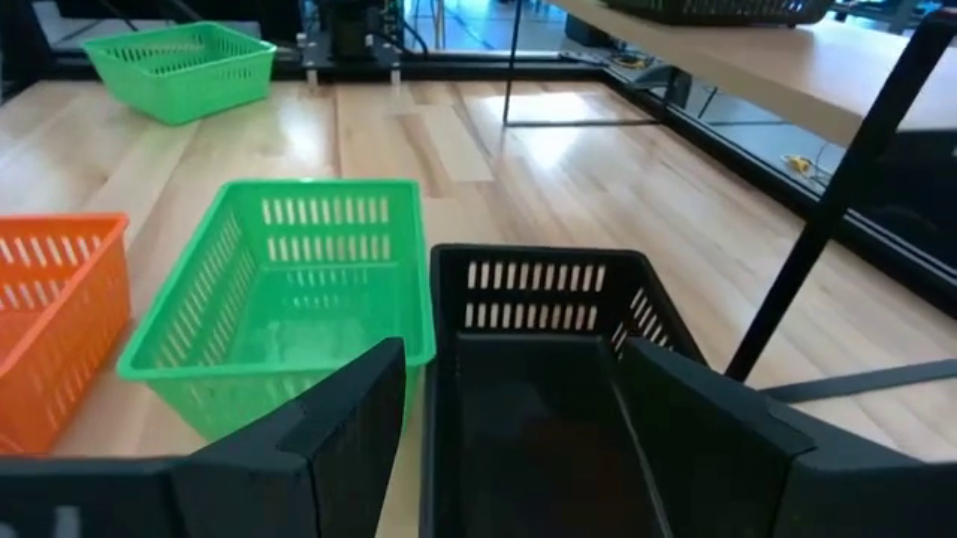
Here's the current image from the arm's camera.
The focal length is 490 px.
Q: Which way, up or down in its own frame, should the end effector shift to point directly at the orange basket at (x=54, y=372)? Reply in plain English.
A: In gripper coordinates, pointing straight at the orange basket at (x=54, y=372) requires the gripper to move down.
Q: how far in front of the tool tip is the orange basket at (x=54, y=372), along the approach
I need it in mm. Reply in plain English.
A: The orange basket at (x=54, y=372) lies ahead of the gripper tips, along the gripper axis, by 71 mm.
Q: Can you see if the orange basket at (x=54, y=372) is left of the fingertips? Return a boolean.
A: True
